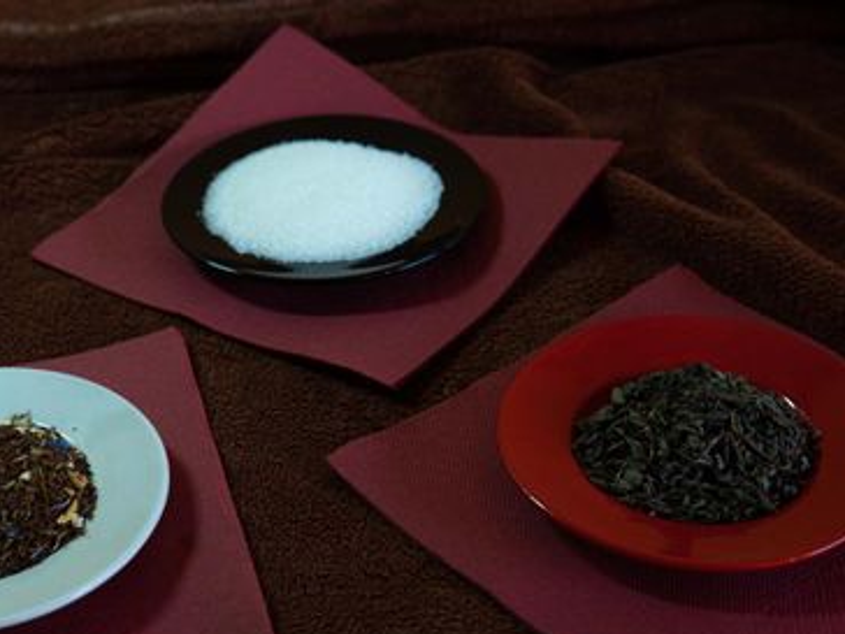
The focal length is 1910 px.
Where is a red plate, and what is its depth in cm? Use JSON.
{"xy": [730, 349], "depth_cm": 64.4}
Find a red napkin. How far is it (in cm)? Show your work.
Position in the image: (356, 307)
Opposite edges: (35, 251), (565, 214)
Span in the image = √((565 − 35)² + (251 − 214)²) = 531 px
Actual span ≈ 20.5 cm
Depth = focal length × actual span ÷ span in the image = 1910 × 20.5 ÷ 531 = 73.7 cm
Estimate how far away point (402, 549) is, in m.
0.609
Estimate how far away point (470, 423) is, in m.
0.647
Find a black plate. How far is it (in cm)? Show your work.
Position in the image: (328, 128)
Opposite edges: (163, 210), (486, 186)
Span in the image = √((486 − 163)² + (210 − 186)²) = 324 px
Actual span ≈ 12.6 cm
Depth = focal length × actual span ÷ span in the image = 1910 × 12.6 ÷ 324 = 74.3 cm
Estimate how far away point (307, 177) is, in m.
0.747
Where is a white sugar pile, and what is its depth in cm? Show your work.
Position in the image: (321, 200)
Opposite edges: (203, 207), (439, 193)
Span in the image = √((439 − 203)² + (207 − 193)²) = 236 px
Actual span ≈ 9.1 cm
Depth = focal length × actual span ÷ span in the image = 1910 × 9.1 ÷ 236 = 73.6 cm
